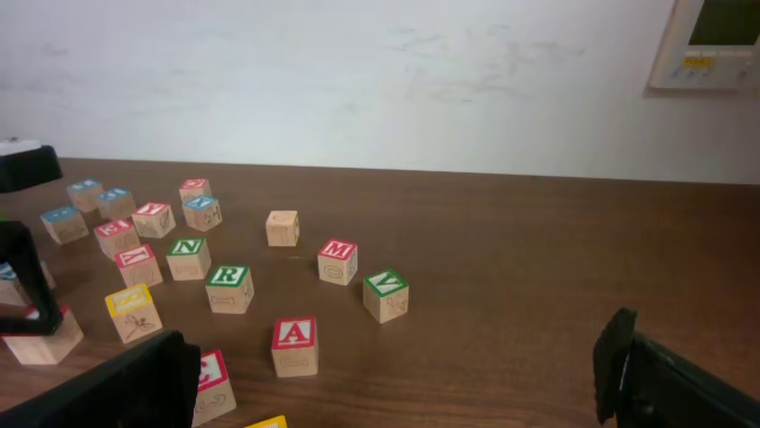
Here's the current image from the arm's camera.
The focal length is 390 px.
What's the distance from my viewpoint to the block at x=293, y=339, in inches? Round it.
Depth: 11 inches.

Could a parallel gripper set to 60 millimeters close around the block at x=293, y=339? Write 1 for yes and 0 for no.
1

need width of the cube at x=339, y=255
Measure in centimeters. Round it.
Probably around 4 centimeters.

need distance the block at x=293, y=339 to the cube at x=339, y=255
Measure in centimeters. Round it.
Best guess: 11 centimeters.

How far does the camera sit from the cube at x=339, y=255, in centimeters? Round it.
Estimated at 37 centimeters.

